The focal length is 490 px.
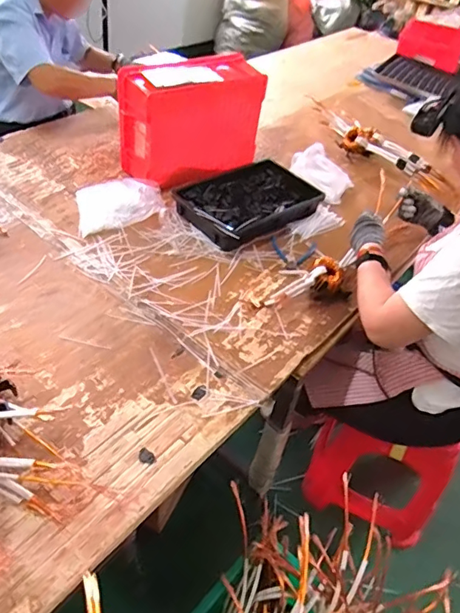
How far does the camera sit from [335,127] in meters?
1.672

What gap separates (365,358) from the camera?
3.844 feet

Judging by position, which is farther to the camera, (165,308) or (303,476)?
(303,476)

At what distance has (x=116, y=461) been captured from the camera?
80.7cm

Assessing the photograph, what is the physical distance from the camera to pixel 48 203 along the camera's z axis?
51.30 inches

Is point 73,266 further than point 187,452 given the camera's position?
Yes

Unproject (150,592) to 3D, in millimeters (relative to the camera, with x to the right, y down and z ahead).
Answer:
(-218, 781, 1327)

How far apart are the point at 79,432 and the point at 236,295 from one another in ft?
1.507

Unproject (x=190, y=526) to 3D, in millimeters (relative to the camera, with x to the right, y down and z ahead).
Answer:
(-122, 674, 1488)

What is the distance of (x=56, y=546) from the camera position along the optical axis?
0.701 metres

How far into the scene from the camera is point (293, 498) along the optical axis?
1550mm

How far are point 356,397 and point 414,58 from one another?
1.792m

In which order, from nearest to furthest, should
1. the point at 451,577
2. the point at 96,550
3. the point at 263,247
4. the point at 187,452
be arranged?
the point at 96,550 → the point at 187,452 → the point at 451,577 → the point at 263,247

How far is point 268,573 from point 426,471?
531 mm

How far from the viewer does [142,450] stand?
82.3cm

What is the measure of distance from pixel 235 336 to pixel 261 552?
1.503 ft

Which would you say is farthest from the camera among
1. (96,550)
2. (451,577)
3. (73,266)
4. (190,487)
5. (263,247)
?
(190,487)

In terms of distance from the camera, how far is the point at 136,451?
0.822m

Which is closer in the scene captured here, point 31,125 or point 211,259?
point 211,259

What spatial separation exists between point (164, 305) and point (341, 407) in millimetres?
502

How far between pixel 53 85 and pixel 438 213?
120.2 cm

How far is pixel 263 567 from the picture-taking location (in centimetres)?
103.7

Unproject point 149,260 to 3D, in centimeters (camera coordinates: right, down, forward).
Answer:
(-19.4, -11.1, 117.2)
